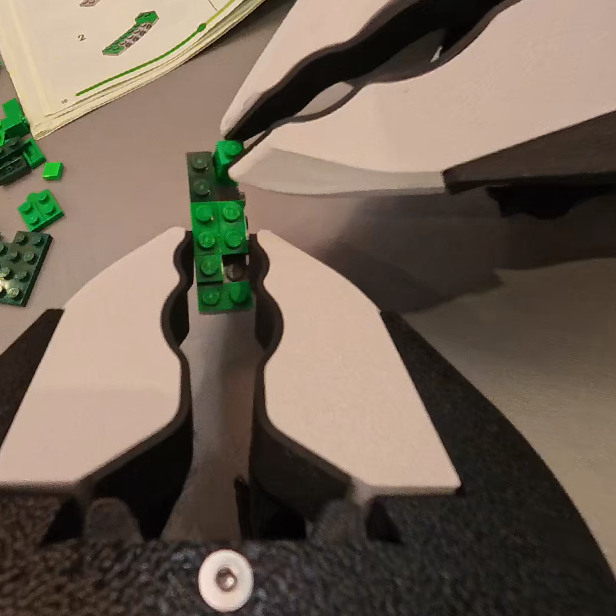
### Which would the camera see as farther away: the spot at pixel (276, 392) or the spot at pixel (353, 254)?
That's the spot at pixel (353, 254).

### What distance is the spot at pixel (332, 274) from the camera at?
Roughly 109 millimetres from the viewpoint.

### Give me the range from the camera to the spot at pixel (474, 46).
94 millimetres or so.

### Which sits further from the lens, the spot at pixel (154, 395) or the spot at pixel (319, 274)?
My answer is the spot at pixel (319, 274).

### At what distance from the camera does the spot at pixel (598, 419) appear?
That's 150 millimetres.

### If I drew a straight line from the spot at pixel (276, 392) to the spot at pixel (332, 274), how long would it be?
About 39 millimetres.

